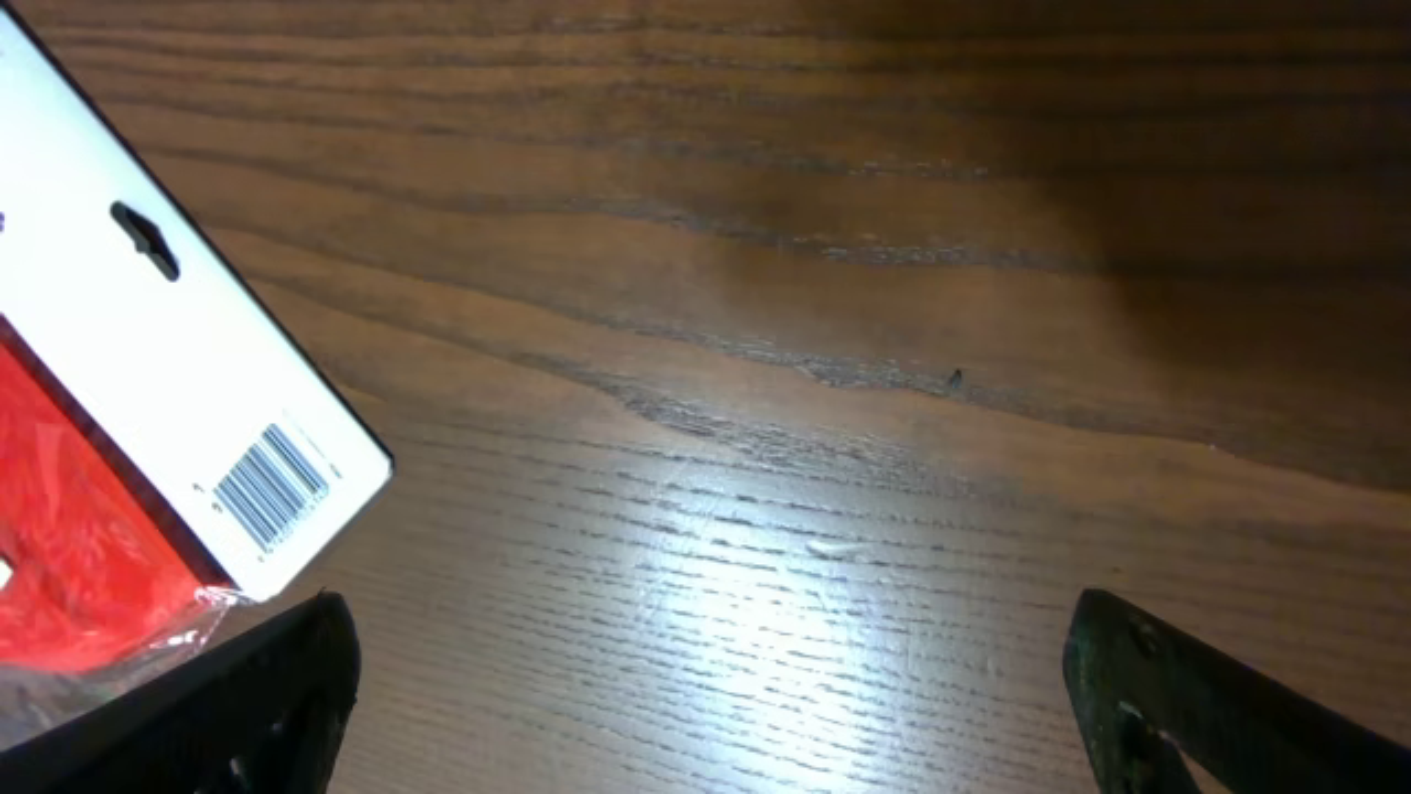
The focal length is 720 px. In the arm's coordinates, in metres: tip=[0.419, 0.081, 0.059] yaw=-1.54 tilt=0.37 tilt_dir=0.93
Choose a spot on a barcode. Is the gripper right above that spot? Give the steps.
Barcode: pixel (272, 486)
Where the gripper would land: (790, 491)
Offset right in the picture ≈ -0.145 m
Offset up in the picture ≈ -0.014 m
Picture right, in the arm's axes = (cos(yaw), sin(yaw)) = (cos(-1.54), sin(-1.54)) = (0.031, -1.000)
Picture up, in the arm's axes = (-sin(yaw), cos(yaw)) = (1.000, 0.031)
Move = offset right × picture right + offset up × picture up = -0.145 × (0.031, -1.000) + (-0.014) × (1.000, 0.031) = (-0.018, 0.145) m
Target = tip + move = (0.419, 0.081) + (-0.018, 0.145) = (0.401, 0.226) m
Length of the move = √((-0.018)² + 0.145²) = 0.146 m
Lined up (within 0.02 m)? 0.146 ≥ 0.02, so no
